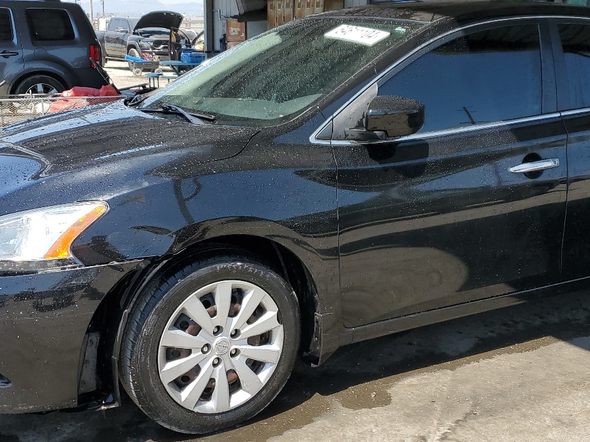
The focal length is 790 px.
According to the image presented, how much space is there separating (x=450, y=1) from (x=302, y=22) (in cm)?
79

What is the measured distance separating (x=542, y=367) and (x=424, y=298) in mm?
784

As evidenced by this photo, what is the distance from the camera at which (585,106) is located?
370 centimetres

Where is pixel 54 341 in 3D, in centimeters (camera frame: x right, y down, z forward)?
(-81, 41, 270)

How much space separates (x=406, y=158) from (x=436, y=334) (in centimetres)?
123

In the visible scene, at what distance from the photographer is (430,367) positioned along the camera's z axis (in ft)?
12.0

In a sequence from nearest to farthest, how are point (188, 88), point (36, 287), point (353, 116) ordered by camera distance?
point (36, 287), point (353, 116), point (188, 88)

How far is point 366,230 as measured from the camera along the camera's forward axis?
3135mm

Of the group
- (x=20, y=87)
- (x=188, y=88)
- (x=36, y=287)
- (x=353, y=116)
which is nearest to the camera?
(x=36, y=287)

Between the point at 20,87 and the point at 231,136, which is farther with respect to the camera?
the point at 20,87

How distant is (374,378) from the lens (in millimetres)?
3555

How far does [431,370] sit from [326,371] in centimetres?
48

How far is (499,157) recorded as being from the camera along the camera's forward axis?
341 cm

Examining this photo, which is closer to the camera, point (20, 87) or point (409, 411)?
point (409, 411)

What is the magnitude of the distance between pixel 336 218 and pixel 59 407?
47.7 inches

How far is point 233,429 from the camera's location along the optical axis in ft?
10.2

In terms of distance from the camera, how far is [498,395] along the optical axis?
3.39m

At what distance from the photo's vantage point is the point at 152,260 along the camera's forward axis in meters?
2.76

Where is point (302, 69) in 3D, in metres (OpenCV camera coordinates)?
(0.04, -0.68, 3.53)

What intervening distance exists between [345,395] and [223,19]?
16.2 m

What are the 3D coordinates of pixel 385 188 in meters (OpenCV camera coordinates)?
(0.37, -0.13, 3.17)

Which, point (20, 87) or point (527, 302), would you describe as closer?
point (527, 302)

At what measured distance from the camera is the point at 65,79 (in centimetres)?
1116
